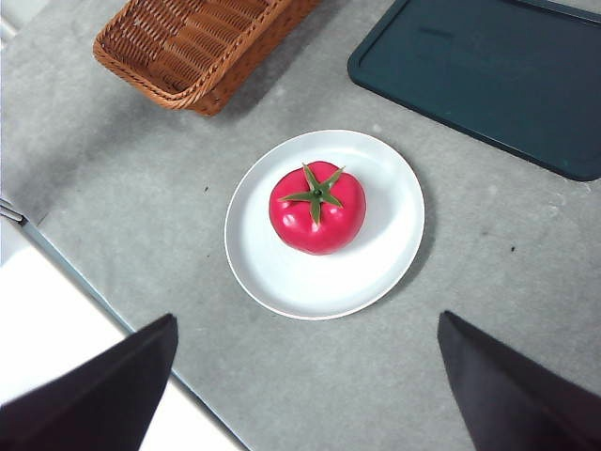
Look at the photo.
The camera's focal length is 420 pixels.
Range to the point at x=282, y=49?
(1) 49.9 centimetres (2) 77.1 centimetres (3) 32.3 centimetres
(1) 49.9 centimetres
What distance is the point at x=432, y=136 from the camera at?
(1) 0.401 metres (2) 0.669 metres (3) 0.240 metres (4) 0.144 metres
(1) 0.401 metres
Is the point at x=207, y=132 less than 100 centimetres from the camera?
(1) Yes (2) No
(1) Yes
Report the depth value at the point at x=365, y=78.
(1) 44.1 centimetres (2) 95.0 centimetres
(1) 44.1 centimetres
